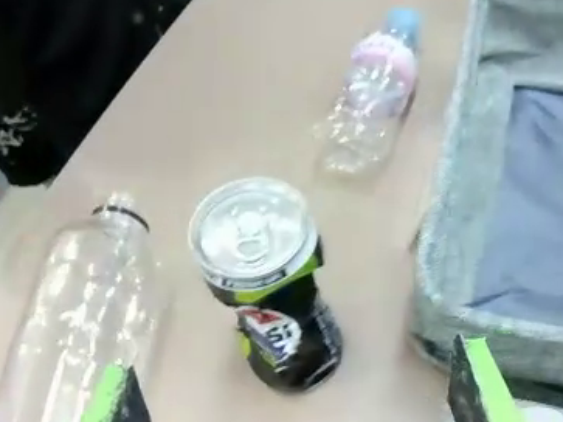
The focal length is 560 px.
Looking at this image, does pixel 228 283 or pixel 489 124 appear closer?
pixel 228 283

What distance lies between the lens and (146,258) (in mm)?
384

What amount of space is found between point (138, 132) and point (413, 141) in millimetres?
231

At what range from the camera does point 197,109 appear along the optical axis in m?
0.479

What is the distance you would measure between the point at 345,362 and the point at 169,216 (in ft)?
0.563

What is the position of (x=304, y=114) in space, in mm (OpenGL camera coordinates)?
(19, 79, -455)

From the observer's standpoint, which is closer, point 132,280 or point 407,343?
point 407,343

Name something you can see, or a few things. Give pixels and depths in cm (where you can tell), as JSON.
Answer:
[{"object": "blue cap", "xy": [404, 20], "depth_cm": 45.3}, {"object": "black can", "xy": [270, 286], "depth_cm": 23.3}, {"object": "large clear bottle", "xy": [75, 328]}]

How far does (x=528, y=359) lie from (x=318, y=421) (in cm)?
12.7

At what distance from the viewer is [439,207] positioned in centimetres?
28.1

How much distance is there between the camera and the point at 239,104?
0.473 meters

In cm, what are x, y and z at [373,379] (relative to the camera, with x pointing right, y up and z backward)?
(5.4, -9.9, -31.9)

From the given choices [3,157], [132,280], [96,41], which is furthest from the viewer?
[3,157]

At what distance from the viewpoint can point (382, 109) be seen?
41.2 cm

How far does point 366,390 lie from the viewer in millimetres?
316

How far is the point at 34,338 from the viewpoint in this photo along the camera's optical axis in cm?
33.2

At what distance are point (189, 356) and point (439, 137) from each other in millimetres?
246

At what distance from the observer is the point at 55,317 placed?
0.340 meters
